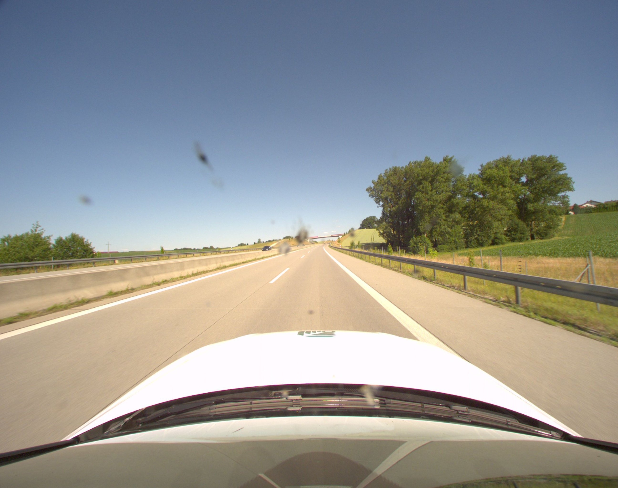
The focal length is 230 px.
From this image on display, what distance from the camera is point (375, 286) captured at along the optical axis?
8190 millimetres

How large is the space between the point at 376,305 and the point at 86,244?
51.7 m

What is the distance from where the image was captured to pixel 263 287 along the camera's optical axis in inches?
331

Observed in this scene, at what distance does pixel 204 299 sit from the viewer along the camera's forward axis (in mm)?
6663

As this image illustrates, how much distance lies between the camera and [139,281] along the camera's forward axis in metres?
8.56

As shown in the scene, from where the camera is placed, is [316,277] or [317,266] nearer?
[316,277]

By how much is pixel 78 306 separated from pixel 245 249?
186 feet

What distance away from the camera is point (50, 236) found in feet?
73.0

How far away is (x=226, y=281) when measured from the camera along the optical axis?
32.6 feet

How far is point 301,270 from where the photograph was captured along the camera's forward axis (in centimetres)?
1401

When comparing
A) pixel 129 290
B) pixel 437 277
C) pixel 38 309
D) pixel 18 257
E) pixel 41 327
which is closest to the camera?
pixel 41 327

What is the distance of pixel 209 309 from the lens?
18.1 feet

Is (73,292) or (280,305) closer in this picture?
(280,305)

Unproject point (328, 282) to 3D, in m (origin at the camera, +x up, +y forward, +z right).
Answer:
(-1.59, 9.33, 0.62)

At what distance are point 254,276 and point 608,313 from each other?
11.4m

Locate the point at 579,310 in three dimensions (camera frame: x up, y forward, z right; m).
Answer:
(-1.50, 5.16, 5.94)

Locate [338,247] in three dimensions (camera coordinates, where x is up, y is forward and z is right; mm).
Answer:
(-1301, 56531, 6164)

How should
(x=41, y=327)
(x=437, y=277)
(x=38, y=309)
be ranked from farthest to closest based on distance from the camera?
(x=437, y=277) > (x=38, y=309) > (x=41, y=327)

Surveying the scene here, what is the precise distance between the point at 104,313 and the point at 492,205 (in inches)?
3769

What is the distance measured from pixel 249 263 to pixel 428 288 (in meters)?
15.2

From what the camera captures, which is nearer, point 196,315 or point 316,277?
point 196,315

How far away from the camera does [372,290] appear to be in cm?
760

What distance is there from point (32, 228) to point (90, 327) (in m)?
27.8
